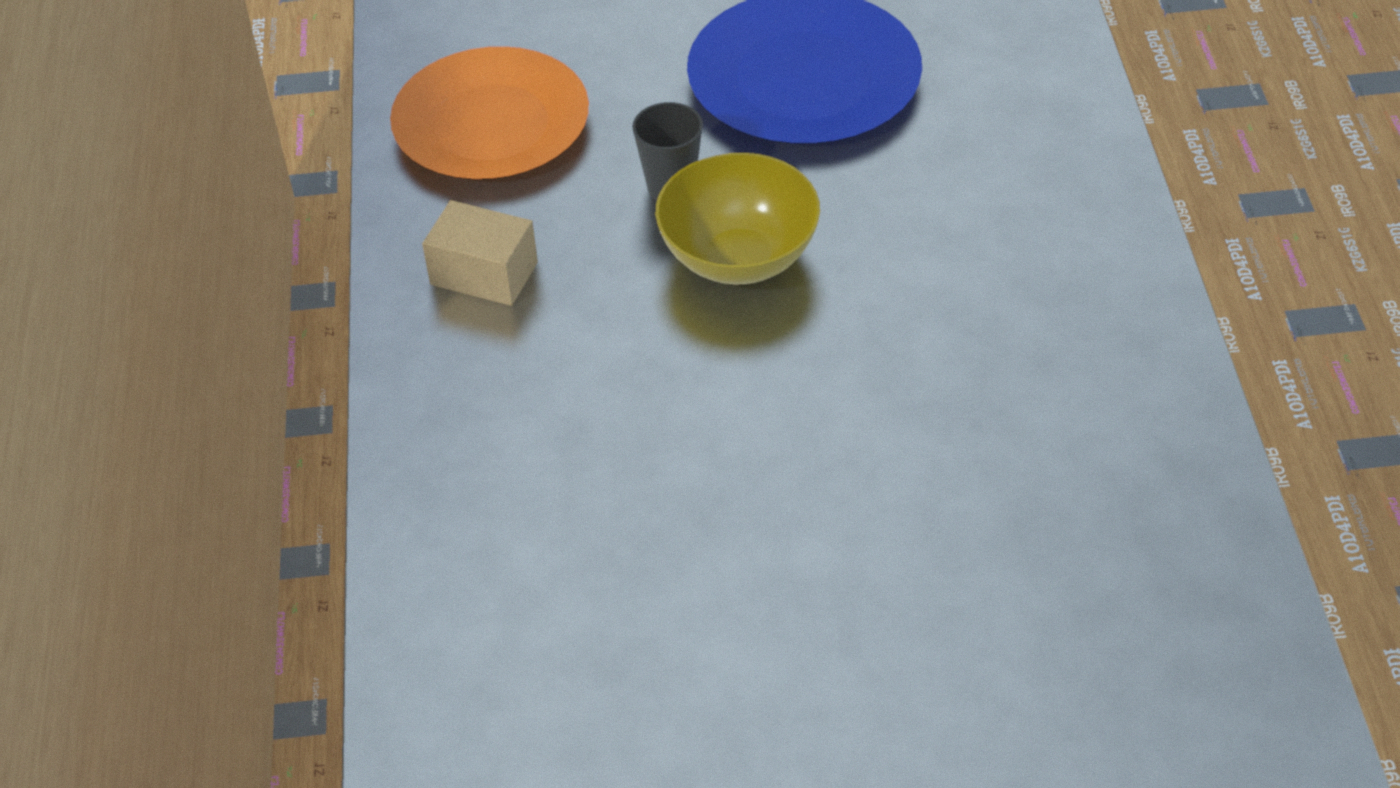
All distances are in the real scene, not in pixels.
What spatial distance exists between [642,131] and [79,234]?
580mm

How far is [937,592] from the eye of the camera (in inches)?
71.19

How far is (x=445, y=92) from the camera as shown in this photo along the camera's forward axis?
89.06 inches

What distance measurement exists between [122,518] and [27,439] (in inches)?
11.56

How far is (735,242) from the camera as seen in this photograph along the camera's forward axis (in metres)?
2.098

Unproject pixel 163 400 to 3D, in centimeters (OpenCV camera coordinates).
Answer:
(-55.9, 0.7, 214.2)

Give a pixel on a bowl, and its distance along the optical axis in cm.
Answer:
(738,216), 211.7 cm

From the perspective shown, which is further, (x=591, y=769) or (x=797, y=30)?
(x=797, y=30)

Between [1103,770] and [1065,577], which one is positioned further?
[1065,577]

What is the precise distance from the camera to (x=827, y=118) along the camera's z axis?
221.6cm

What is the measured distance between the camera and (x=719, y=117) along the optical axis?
2201 mm

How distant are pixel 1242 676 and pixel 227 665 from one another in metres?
1.163

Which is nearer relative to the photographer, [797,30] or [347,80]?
[797,30]

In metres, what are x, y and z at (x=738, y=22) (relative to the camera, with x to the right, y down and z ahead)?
(0.043, -0.418, 2.314)

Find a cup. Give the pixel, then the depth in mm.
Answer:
(666,141), 2149 mm

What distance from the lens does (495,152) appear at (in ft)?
7.218

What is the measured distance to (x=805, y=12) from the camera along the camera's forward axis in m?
2.326

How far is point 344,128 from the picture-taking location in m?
3.325

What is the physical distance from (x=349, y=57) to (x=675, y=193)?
1514mm
